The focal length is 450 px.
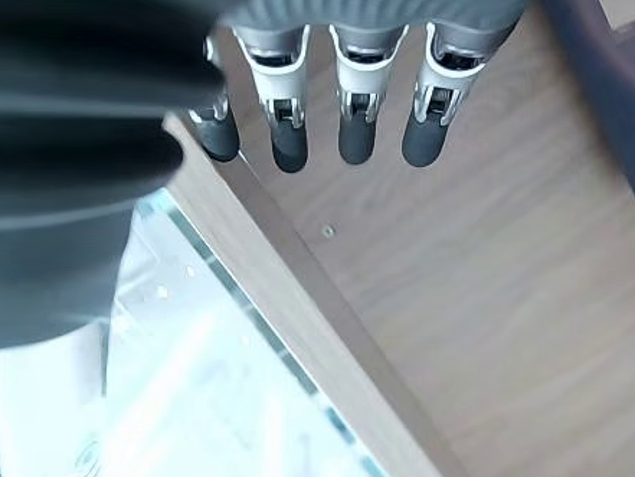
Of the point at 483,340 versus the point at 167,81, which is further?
the point at 483,340

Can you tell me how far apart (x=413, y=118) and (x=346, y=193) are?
24.3 cm

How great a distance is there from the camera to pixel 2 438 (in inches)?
2.79

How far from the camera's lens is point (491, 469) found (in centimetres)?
45.8

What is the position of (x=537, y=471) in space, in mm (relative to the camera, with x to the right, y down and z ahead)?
(219, 234, 465)

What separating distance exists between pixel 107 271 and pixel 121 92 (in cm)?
2.5

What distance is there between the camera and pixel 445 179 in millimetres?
423

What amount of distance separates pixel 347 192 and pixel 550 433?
315 millimetres

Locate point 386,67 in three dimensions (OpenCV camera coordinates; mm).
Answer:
(20, -52, 144)

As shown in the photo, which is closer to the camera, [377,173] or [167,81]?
[167,81]

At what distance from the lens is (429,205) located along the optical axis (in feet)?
1.390

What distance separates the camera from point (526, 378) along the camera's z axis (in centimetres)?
45.4

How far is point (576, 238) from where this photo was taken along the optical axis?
1.463 ft

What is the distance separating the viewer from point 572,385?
0.461 metres

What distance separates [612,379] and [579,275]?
11.3 cm

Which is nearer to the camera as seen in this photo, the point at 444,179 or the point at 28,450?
the point at 28,450

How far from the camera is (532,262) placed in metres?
0.443

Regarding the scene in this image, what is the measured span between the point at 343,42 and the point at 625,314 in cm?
46.2

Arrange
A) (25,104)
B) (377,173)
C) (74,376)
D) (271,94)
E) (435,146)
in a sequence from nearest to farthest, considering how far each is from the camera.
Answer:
(25,104) → (74,376) → (271,94) → (435,146) → (377,173)

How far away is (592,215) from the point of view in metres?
0.445

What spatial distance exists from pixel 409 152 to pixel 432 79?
0.046 m

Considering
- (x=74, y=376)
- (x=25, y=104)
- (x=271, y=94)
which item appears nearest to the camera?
(x=25, y=104)

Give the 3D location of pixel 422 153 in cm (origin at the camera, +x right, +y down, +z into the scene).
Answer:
(4.0, -3.3, 18.3)
